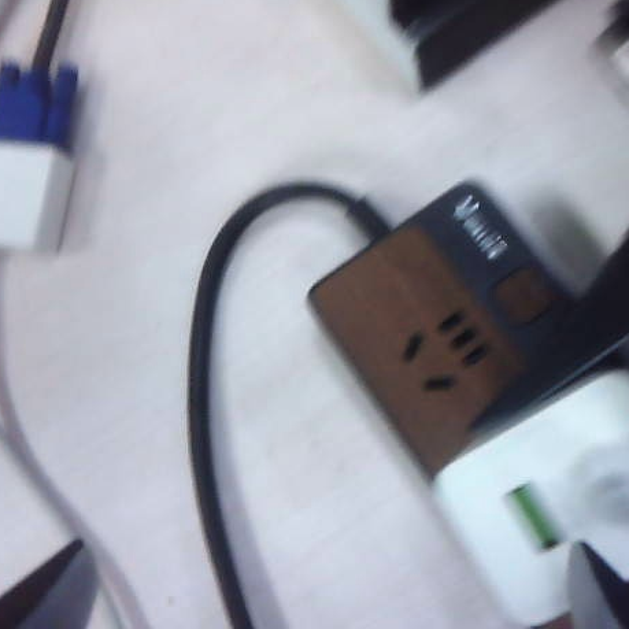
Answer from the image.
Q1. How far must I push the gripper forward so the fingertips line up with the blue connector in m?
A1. Around 0.181 m forward.

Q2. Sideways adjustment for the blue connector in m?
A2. 0.130 m left or so.

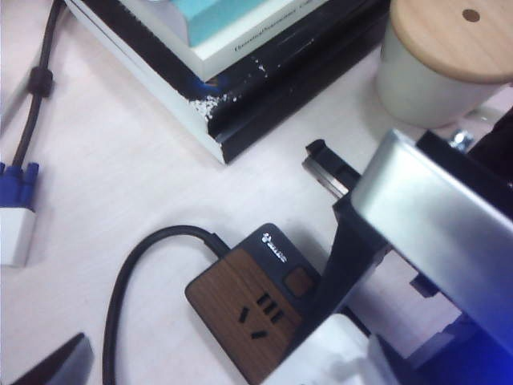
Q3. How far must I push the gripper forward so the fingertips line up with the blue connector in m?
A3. Around 0.163 m forward.

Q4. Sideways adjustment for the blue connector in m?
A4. 0.166 m left or so.

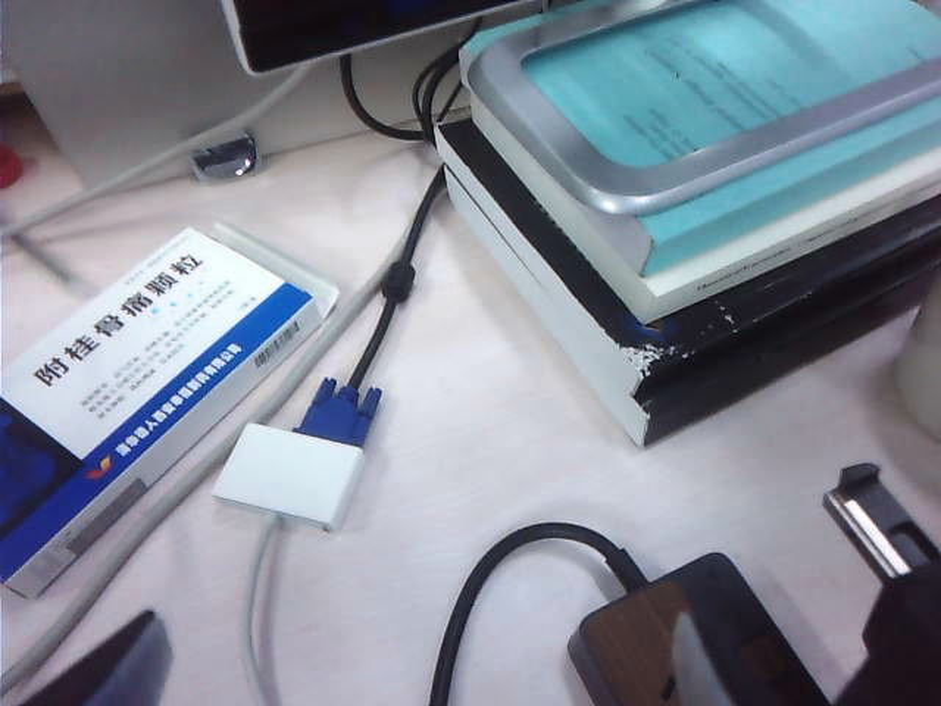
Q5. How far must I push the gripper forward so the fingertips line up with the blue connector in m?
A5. Around 0.211 m forward.

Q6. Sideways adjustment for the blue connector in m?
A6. 0.067 m left or so.

